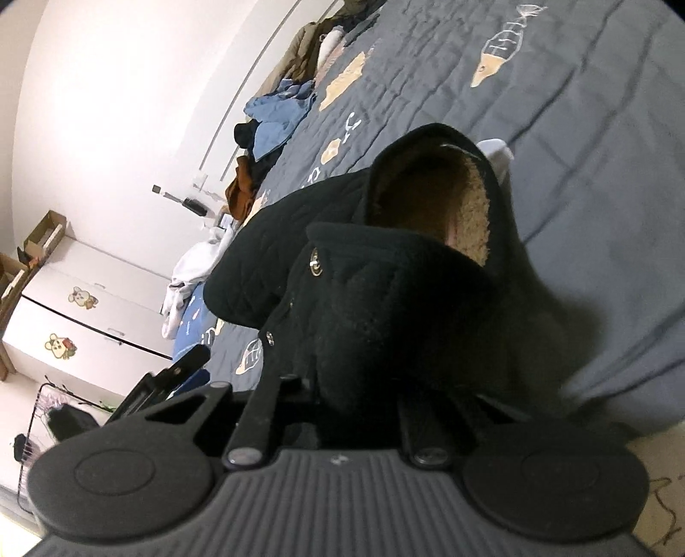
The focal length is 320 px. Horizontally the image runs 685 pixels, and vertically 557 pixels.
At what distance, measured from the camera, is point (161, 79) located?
1.369m

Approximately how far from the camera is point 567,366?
0.388 ft

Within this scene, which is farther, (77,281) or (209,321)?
(77,281)

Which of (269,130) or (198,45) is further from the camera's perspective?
(198,45)

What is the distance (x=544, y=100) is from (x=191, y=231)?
2.415 meters

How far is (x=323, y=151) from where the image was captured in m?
0.593

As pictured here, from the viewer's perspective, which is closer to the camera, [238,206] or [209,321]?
[209,321]

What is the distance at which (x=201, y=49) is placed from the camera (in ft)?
4.203

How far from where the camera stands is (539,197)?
0.522ft

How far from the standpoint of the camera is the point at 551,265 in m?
0.142

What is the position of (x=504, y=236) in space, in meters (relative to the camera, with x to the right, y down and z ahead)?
(0.088, -0.028, 0.154)

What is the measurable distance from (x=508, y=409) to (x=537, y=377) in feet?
0.258

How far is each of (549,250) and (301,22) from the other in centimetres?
174.0

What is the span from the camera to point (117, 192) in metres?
1.870

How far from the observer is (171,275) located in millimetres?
2476

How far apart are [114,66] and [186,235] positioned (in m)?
1.405

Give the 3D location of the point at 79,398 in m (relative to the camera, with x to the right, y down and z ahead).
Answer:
(-1.895, 0.801, 1.642)

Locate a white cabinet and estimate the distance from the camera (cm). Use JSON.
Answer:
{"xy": [86, 312], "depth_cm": 178.1}
